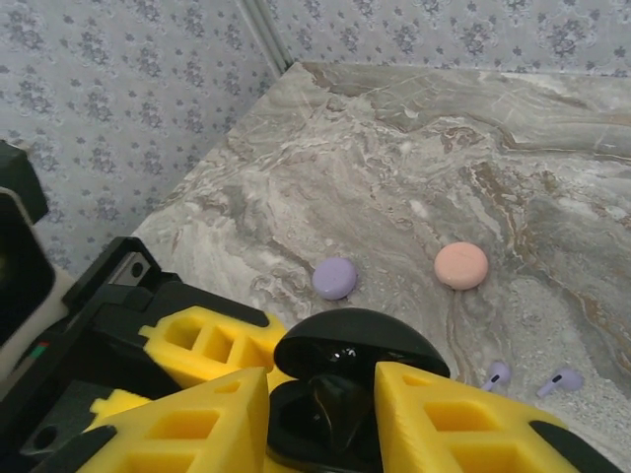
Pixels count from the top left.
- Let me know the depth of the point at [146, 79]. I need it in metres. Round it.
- 0.66 m
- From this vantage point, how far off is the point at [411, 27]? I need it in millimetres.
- 589 mm
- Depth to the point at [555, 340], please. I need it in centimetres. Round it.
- 32 cm
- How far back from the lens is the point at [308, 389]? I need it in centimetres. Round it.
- 10 cm
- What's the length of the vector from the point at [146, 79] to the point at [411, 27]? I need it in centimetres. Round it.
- 45 cm
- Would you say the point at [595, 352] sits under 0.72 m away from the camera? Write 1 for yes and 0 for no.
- 1
